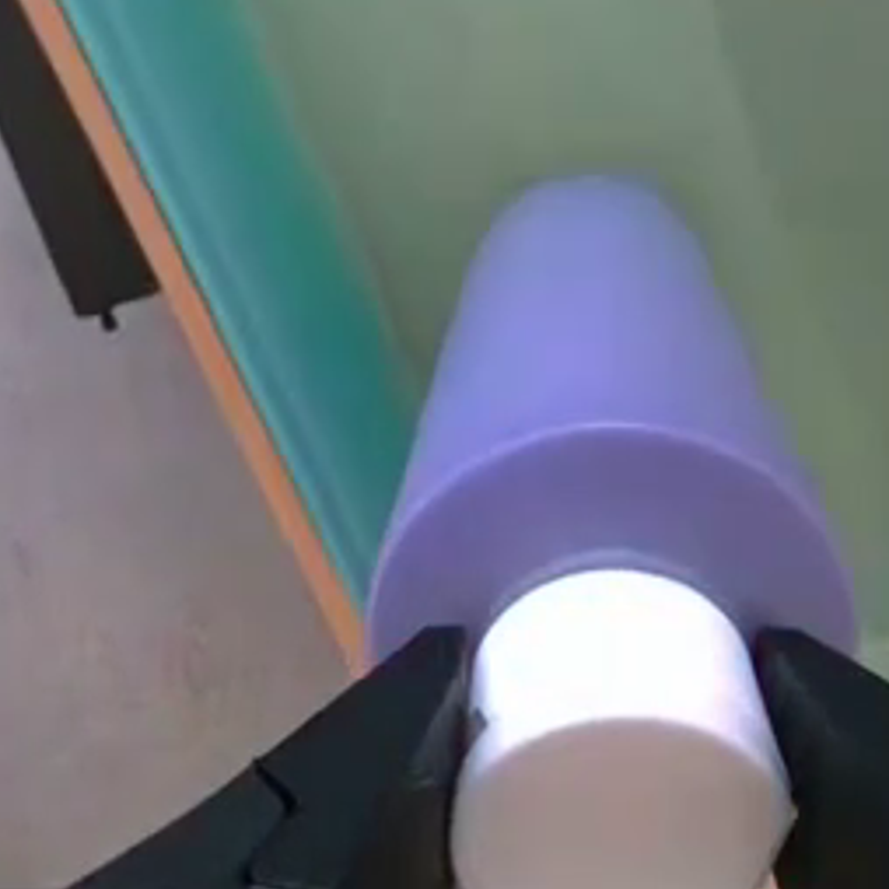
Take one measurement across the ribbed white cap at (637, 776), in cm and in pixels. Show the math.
True size ≈ 2.4 cm
Opposite edges: (469, 752), (784, 797)
Apparent size = √((784 - 469)² + (797 - 752)²) = 318 px
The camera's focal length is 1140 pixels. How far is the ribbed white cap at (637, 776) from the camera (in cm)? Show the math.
Depth = focal length · true size / apparent size = 1140 · 2.4 / 318 = 8.6 cm
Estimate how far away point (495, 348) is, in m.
0.14
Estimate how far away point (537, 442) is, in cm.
10.3
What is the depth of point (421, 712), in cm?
8.5
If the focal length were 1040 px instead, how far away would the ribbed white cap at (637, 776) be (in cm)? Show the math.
Depth = focal length · true size / apparent size = 1040 · 2.4 / 318 = 7.8 cm
